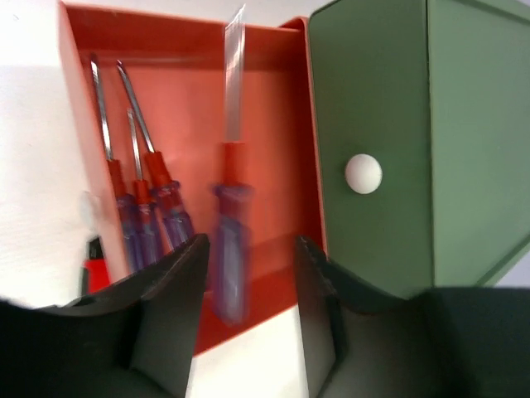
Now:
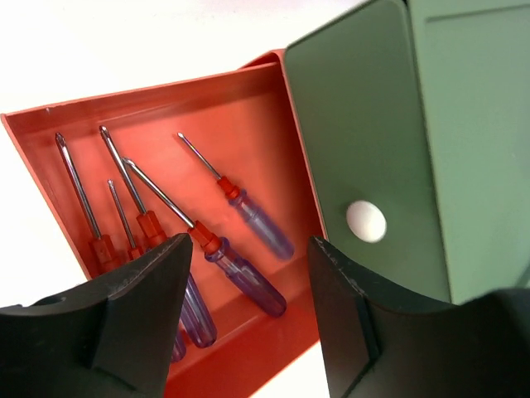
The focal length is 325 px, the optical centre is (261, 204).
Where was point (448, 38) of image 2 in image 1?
[454, 14]
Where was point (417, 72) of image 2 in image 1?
[427, 31]
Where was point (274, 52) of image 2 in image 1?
[300, 18]
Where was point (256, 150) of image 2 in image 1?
[264, 121]
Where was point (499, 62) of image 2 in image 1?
[493, 56]
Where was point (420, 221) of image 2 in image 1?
[413, 173]
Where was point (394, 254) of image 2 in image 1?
[385, 208]
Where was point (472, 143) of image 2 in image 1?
[464, 114]
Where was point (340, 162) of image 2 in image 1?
[346, 119]
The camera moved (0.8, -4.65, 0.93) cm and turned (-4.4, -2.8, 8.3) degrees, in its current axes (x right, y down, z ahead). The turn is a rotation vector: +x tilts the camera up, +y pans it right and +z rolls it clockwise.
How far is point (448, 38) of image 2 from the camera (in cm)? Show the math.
Match in image 1: (454, 14)
Lens distortion: small
With the camera's turn undone = (454, 14) rotated by (4.4, 2.8, -8.3) degrees = (453, -58)
Shift in y = -58 - 38 = -96 px
Pixels from centre = -58 - 204 = -262 px
Depth = (focal length * move down - pixels from centre * move ahead) / shift = (325 * (-4.65) - (-262) * 0.93) / (-96) = (-1511.25 - (-243.66)) / (-96) = -1267.59 / (-96) = 13.2 cm
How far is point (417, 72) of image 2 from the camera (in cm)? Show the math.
Match in image 1: (427, 31)
Lens distortion: small
With the camera's turn undone = (427, 31) rotated by (4.4, 2.8, -8.3) degrees = (425, -33)
Shift in y = -33 - 72 = -105 px
Pixels from centre = -33 - 204 = -237 px
Depth = (focal length * move down - pixels from centre * move ahead) / shift = (325 * (-4.65) - (-237) * 0.93) / (-105) = (-1511.25 - (-220.41)) / (-105) = -1290.84 / (-105) = 12.3 cm
